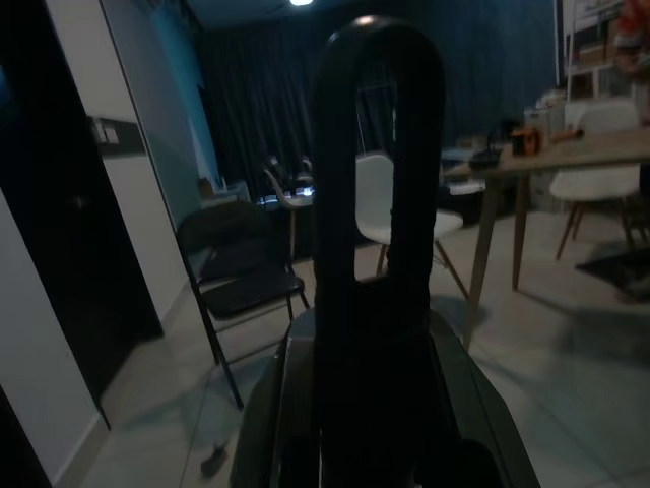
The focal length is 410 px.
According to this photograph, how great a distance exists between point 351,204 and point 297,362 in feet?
0.100

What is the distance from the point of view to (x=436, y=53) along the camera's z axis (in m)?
0.074

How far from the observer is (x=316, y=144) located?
6.9cm

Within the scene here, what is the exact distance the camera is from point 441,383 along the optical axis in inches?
2.90

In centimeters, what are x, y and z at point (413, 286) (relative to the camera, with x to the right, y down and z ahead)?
(1.7, 0.9, 7.9)

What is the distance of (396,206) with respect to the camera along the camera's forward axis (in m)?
0.077

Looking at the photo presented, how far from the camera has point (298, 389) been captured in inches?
2.83

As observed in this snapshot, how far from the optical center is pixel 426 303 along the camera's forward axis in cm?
8.0

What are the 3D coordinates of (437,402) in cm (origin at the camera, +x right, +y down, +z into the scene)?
(2.0, 2.9, 7.4)

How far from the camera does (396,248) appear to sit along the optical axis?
0.079 metres

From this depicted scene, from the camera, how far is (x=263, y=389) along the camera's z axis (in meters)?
0.073

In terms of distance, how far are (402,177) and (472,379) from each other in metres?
0.039

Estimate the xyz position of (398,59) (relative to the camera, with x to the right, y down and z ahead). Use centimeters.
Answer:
(1.3, -3.1, 7.2)

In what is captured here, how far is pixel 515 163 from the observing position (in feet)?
4.362
